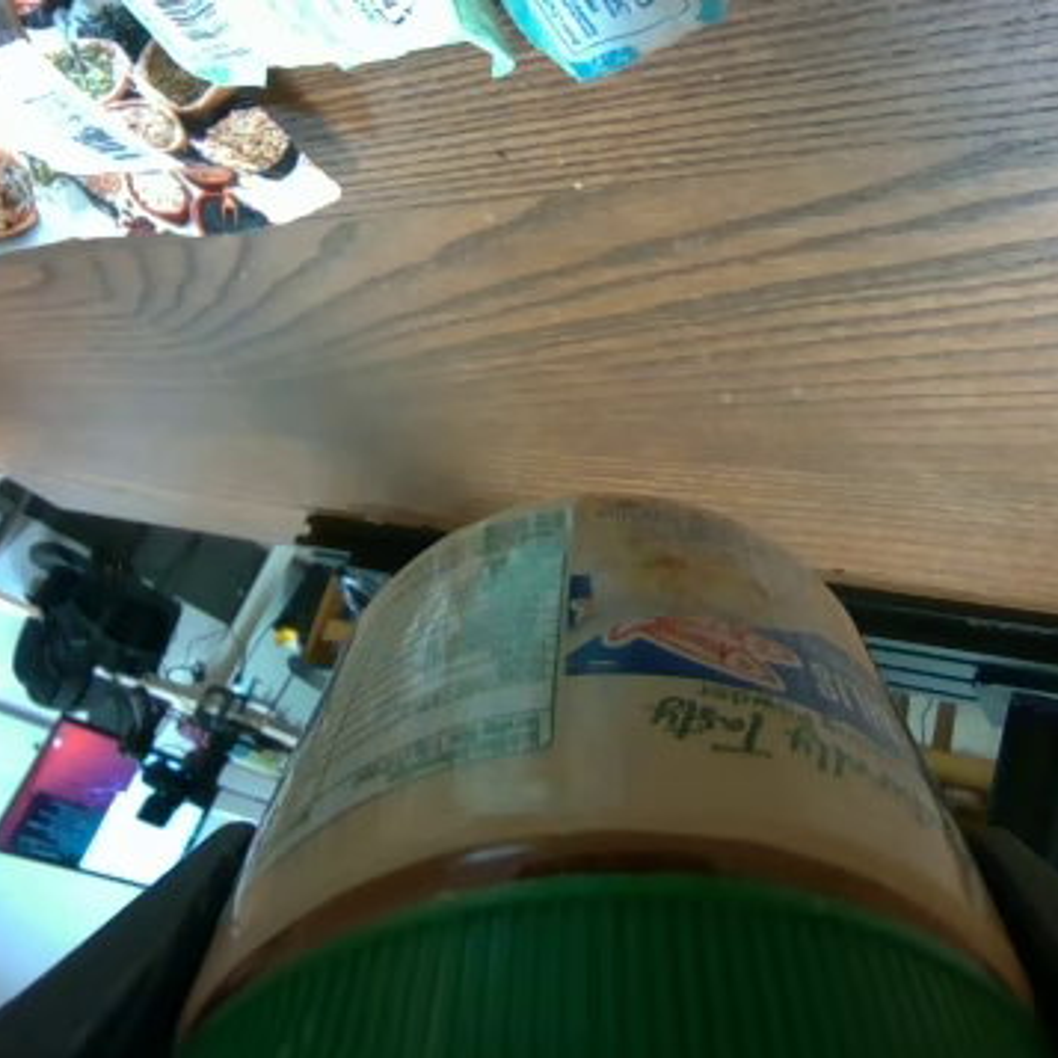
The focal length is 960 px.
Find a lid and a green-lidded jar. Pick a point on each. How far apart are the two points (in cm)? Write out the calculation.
Lid: at (573, 967), depth ~ 5.9 cm
Green-lidded jar: at (611, 860), depth ~ 6.5 cm
Difference across the image ~ 0.5 cm
Depth difference = 6.5 - 5.9 = 0.6 cm
Distance = sqrt(difference across the image**2 + depth difference**2) = sqrt(0.5**2 + 0.6**2) = 0.8 cm
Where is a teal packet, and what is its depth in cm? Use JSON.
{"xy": [585, 48], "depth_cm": 11.4}
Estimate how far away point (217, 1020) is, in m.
0.06
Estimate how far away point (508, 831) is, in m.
0.07
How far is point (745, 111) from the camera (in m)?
0.18
